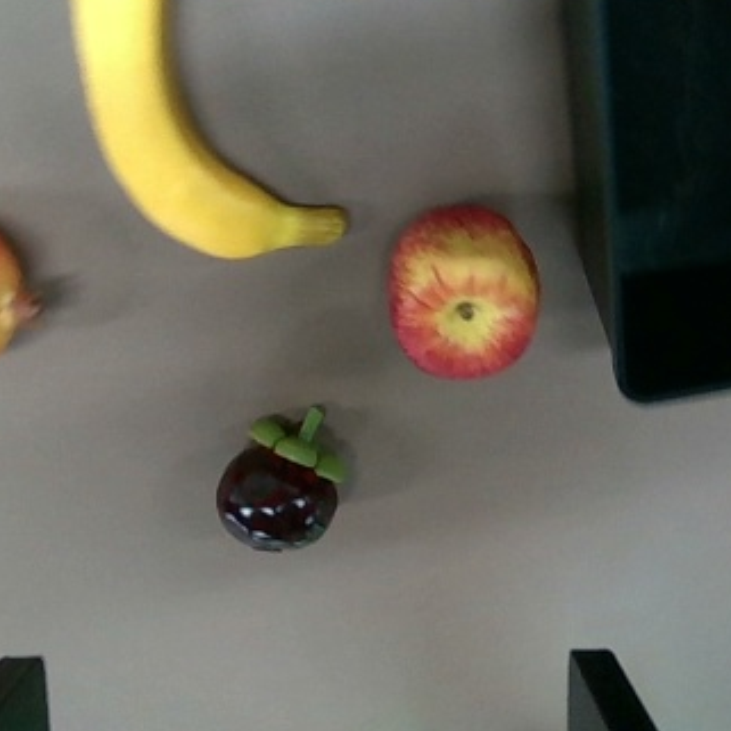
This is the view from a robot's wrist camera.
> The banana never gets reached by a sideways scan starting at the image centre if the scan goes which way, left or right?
right
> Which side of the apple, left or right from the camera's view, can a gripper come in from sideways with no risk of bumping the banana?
right
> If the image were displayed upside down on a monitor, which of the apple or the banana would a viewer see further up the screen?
the apple
